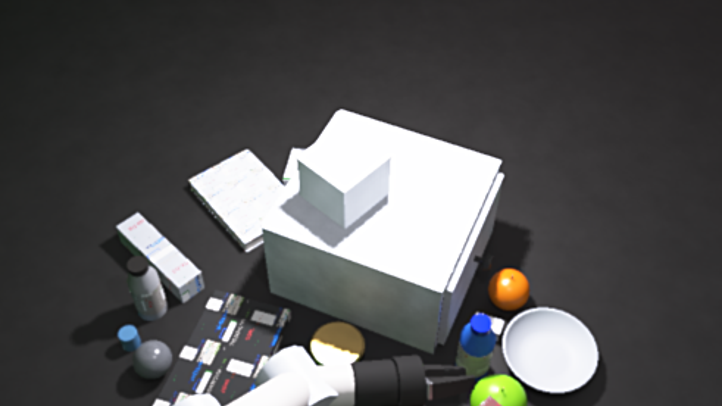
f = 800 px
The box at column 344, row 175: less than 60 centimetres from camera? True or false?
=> False.
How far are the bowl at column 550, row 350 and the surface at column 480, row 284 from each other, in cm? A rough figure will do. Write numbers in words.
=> Sixteen centimetres.
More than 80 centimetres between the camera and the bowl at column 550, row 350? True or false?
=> True.
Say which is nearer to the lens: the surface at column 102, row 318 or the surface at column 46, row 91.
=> The surface at column 102, row 318.
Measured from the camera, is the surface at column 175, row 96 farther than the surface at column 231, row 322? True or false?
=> True.
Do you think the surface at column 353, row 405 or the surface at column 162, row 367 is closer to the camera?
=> The surface at column 353, row 405.
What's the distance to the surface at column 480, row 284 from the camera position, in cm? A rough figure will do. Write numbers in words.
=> One hundred thirty-five centimetres.
